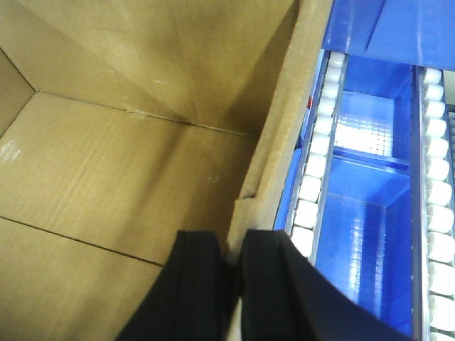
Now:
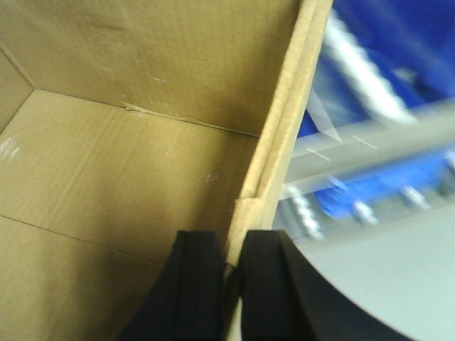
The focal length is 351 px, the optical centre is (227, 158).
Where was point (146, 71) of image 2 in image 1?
[146, 73]
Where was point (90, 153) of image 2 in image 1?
[91, 155]
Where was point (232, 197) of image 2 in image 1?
[232, 198]
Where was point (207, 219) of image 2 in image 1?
[208, 221]
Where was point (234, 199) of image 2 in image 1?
[233, 199]
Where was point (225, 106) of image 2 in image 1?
[225, 108]
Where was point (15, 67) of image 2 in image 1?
[16, 70]
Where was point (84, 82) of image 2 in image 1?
[85, 84]
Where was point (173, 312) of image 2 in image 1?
on the gripper
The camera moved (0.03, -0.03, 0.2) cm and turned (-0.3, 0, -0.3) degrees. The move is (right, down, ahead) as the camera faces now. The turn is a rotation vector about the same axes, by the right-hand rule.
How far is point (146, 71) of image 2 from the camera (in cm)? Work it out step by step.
In image 1: (146, 73)
Lens distortion: small
Without the rotation = (146, 73) rotated by (0.3, 0, 0.3) degrees = (146, 71)
Parallax in x = 146 − 146 = 0 px, too small to triangulate
Depth ≈ 31.9 cm
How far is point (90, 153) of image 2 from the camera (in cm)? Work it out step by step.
In image 1: (91, 155)
Lens distortion: small
Without the rotation = (91, 155) rotated by (0.3, 0, 0.3) degrees = (91, 152)
Parallax in x = 91 − 90 = 1 px, too small to triangulate
Depth ≈ 36.5 cm
